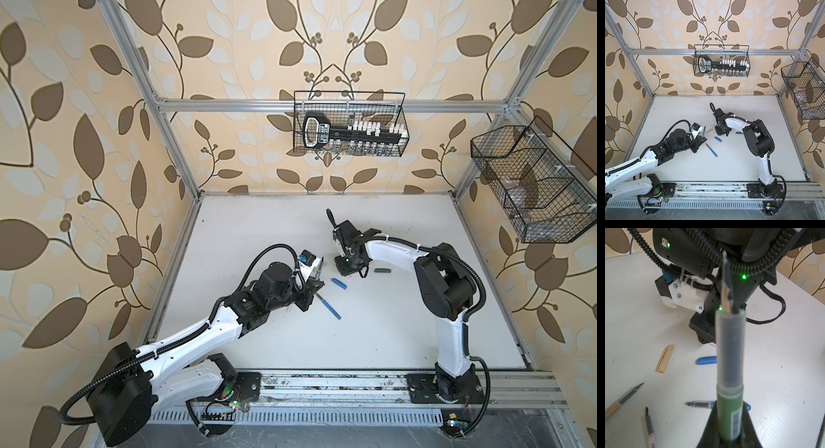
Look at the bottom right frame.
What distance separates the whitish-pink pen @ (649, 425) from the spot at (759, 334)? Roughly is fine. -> They're about 30 cm apart.
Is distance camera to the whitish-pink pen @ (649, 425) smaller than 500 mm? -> Yes.
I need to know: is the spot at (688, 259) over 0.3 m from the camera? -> No.
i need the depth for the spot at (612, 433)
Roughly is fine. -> It's 21 cm away.
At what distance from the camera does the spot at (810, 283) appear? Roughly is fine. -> It's 52 cm away.
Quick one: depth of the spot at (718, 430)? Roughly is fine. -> I'd say 6 cm.
